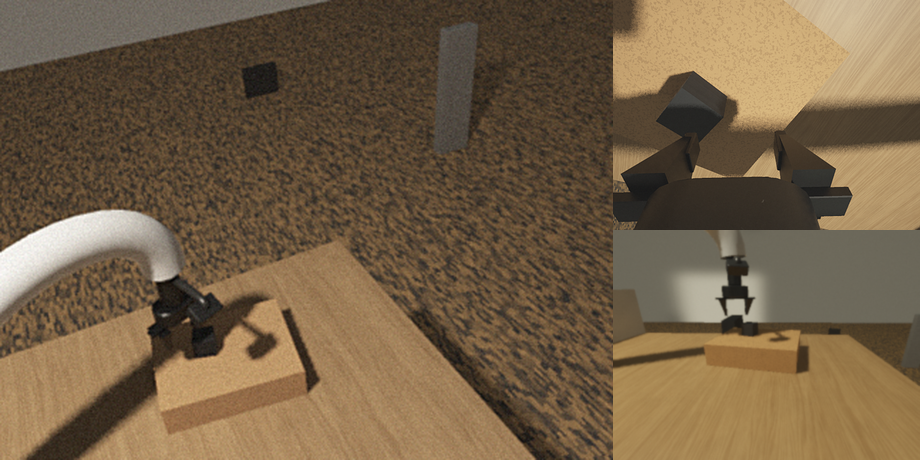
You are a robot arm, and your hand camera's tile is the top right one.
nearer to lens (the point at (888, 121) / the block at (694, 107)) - the block at (694, 107)
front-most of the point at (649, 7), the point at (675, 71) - the point at (649, 7)
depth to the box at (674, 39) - 161 mm
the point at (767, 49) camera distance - 174 mm
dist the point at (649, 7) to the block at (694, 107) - 87 mm
